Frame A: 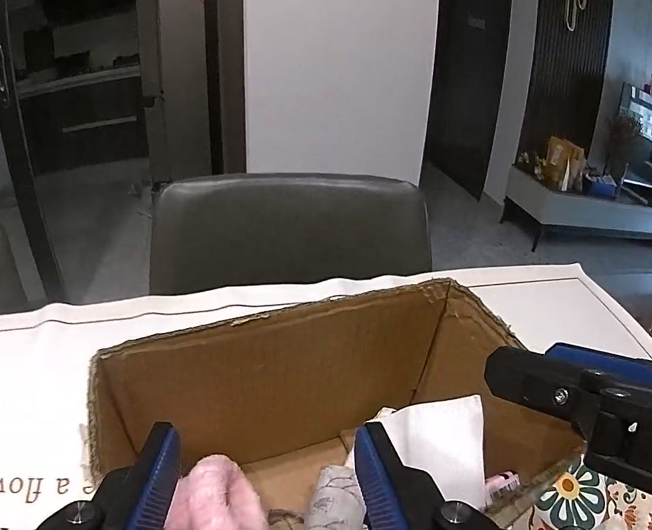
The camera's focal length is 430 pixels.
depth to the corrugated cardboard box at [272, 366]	25.0 cm.
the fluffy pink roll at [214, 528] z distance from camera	18.8 cm.
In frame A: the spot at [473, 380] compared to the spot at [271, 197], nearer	The spot at [473, 380].
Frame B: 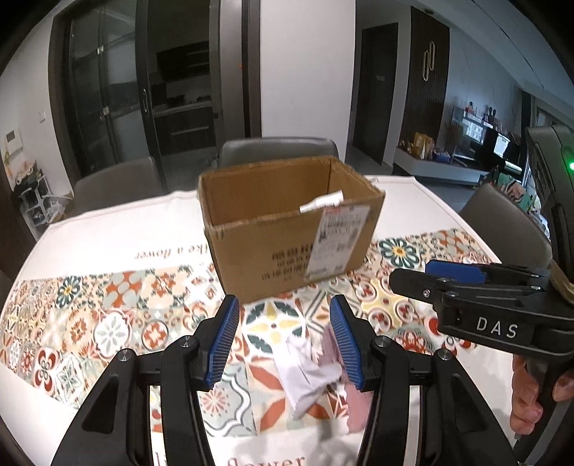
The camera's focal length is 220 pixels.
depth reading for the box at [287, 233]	24.9 cm.
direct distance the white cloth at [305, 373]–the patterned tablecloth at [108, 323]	32.7 cm.
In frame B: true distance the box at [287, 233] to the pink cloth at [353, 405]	22.5 cm.
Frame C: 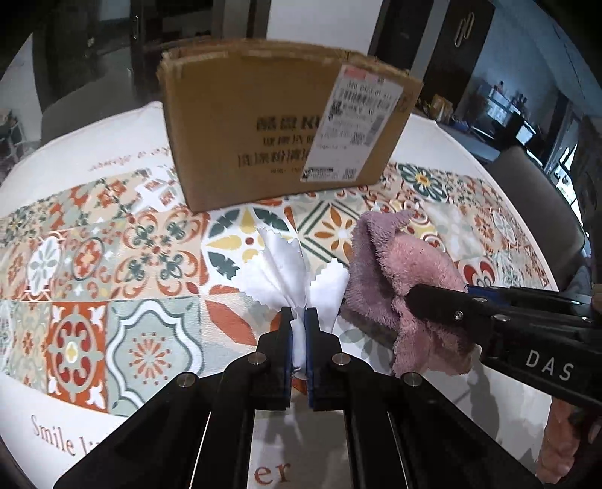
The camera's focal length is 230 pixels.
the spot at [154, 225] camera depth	20.1 cm.
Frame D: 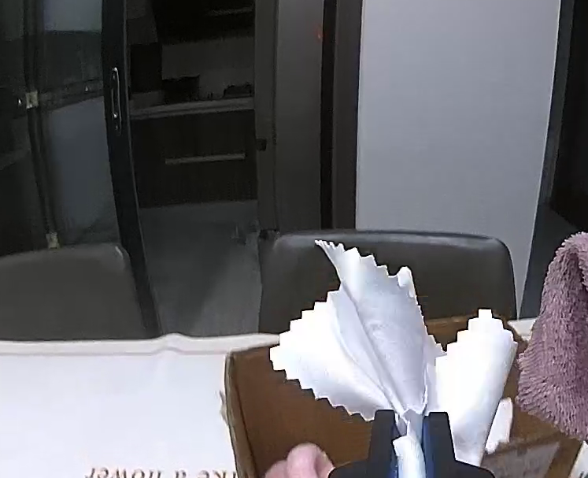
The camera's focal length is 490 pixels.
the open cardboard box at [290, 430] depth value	39.5 cm.
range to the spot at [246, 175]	338.3 cm.
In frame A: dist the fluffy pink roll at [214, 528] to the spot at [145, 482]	14.1 cm.
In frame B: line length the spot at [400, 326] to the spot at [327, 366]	14.8 cm.
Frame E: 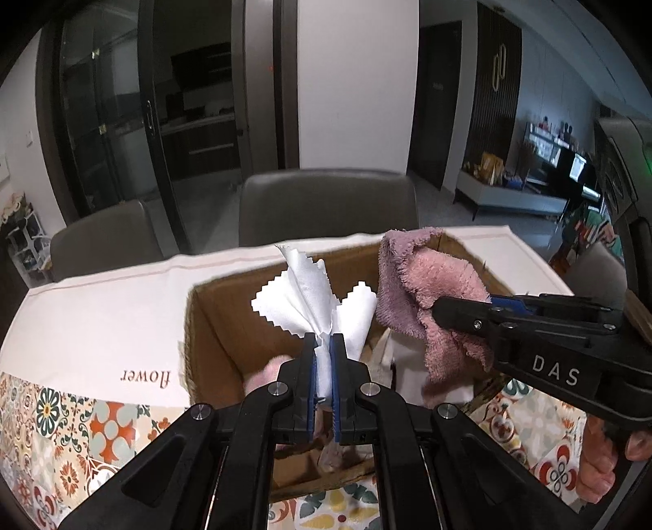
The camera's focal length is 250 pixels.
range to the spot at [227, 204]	215.6 cm.
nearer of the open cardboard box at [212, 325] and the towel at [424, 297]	The towel.
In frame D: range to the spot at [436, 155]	137.5 cm.
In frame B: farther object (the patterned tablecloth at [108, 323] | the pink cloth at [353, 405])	The patterned tablecloth.
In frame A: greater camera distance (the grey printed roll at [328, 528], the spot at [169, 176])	The spot at [169, 176].
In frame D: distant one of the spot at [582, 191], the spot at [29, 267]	The spot at [582, 191].
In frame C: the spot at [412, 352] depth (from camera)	11.9 cm.
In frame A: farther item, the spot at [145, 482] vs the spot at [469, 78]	The spot at [469, 78].
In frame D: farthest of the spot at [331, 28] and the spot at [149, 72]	The spot at [149, 72].
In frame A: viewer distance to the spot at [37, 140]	258.0 cm.
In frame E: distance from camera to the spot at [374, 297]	14.5 cm.
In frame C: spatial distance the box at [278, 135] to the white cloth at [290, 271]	11.7 cm.
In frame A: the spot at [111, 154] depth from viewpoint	283.4 cm.
